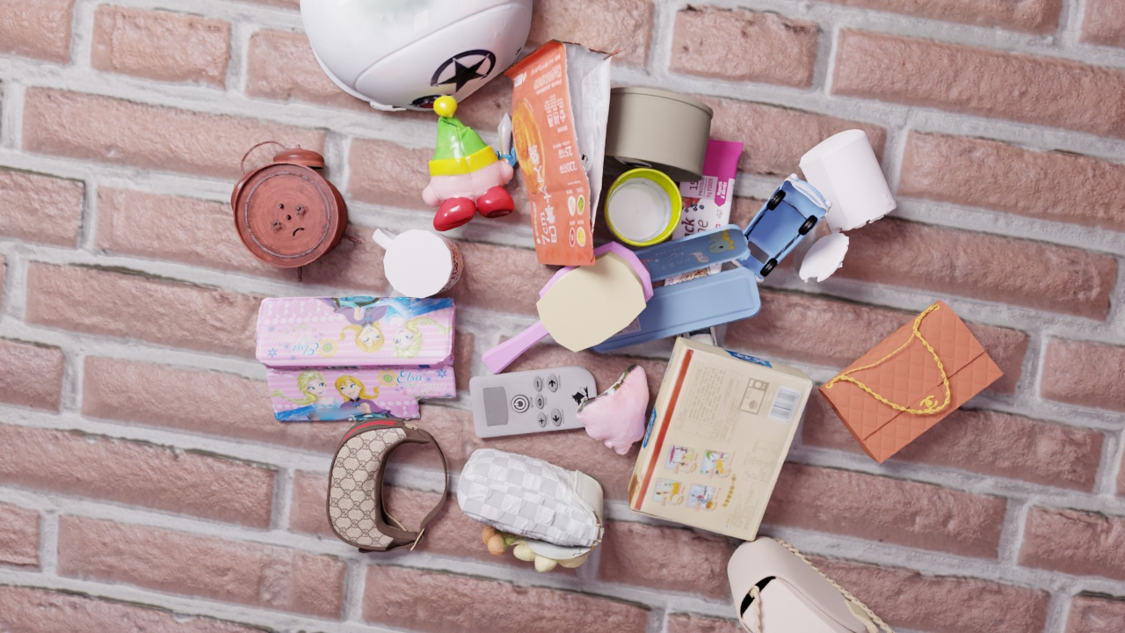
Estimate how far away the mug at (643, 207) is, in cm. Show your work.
Edges: (643, 167), (643, 246)
True size ≈ 8.9 cm
Size in the image = 246 - 167 = 79 px
Focal length ≈ 810 px
Distance = focal length · true size / size in the image = 810 · 8.9 / 79 = 91.3 cm
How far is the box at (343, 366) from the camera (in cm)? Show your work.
Edges: (255, 357), (453, 353)
True size ≈ 23.3 cm
Size in the image = √((453 - 255)² + (357 - 353)²) = 198 px
Distance = focal length · true size / size in the image = 810 · 23.3 / 198 = 95.3 cm
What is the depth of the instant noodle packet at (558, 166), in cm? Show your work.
Edges: (558, 41), (549, 265)
True size ≈ 24.1 cm
Size in the image = √((558 - 549)² + (265 - 41)²) = 224 px
Distance = focal length · true size / size in the image = 810 · 24.1 / 224 = 87.1 cm
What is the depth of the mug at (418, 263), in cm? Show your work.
Edges: (383, 263), (463, 263)
True size ≈ 9.2 cm
Size in the image = 463 - 383 = 80 px
Distance = focal length · true size / size in the image = 810 · 9.2 / 80 = 93.1 cm
